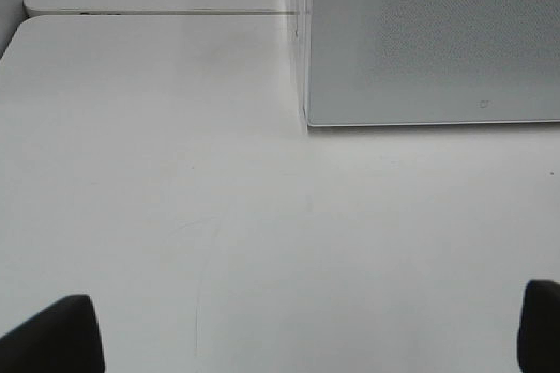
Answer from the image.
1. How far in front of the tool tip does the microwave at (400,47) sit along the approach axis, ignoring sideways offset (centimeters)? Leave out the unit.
40
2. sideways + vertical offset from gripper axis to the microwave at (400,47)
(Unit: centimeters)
right by 9, then up by 4
